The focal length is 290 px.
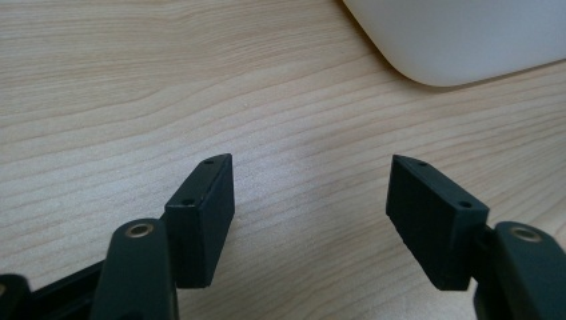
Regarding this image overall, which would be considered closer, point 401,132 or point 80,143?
point 80,143

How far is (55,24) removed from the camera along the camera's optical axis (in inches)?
5.73

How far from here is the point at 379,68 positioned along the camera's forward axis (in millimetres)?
162

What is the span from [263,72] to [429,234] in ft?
0.358

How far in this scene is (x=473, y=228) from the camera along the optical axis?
2.62 inches

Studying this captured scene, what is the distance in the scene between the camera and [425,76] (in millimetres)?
146

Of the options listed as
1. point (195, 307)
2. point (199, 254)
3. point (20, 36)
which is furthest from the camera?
point (20, 36)

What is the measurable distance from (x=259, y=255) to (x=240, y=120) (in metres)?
0.061

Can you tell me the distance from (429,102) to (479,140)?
0.104 feet

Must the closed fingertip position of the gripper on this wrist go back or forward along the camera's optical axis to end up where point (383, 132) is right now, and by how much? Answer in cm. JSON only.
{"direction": "forward", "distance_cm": 2.9}

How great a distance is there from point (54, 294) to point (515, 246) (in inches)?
3.68

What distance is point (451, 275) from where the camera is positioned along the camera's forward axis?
0.070 m

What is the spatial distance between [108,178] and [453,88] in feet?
0.587

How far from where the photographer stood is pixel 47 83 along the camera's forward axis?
0.423 ft

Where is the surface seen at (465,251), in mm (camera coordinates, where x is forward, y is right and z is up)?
(68, 44, -22)

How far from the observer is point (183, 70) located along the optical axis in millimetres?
143

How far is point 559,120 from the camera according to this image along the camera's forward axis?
16.2 centimetres

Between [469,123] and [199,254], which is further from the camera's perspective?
[469,123]

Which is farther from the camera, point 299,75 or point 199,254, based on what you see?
point 299,75

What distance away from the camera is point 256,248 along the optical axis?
108 millimetres

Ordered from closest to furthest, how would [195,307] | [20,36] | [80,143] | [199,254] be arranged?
[199,254]
[195,307]
[80,143]
[20,36]

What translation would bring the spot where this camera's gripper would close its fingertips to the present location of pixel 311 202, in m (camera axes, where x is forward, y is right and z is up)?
(0.007, 0.002, -0.011)

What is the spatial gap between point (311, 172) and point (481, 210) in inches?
2.71

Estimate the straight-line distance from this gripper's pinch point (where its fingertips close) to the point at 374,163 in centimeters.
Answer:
3.8

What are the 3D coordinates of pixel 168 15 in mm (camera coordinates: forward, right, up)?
(160, -63, 80)

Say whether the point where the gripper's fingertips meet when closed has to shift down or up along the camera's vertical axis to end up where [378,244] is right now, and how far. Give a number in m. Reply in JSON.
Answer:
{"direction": "down", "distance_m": 0.027}

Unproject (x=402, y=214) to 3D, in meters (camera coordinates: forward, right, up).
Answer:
(0.089, 0.037, -0.017)
